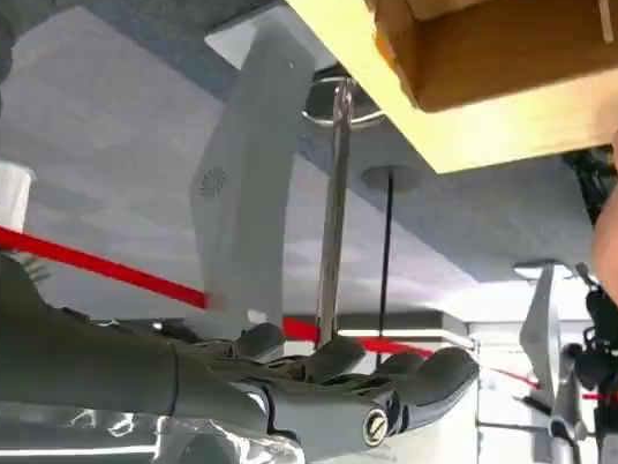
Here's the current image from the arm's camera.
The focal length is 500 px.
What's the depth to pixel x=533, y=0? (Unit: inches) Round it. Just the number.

10

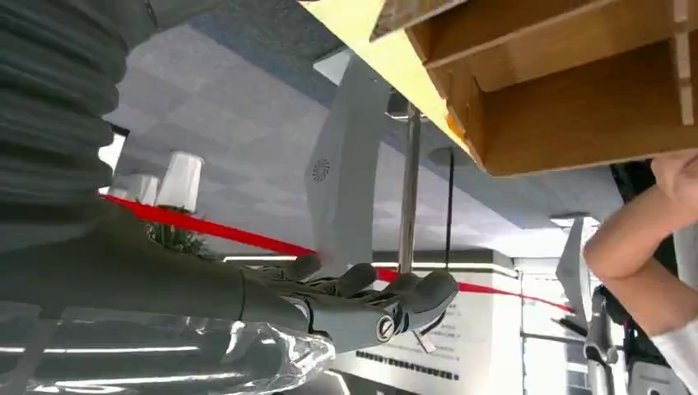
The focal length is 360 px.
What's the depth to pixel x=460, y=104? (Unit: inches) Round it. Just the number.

8

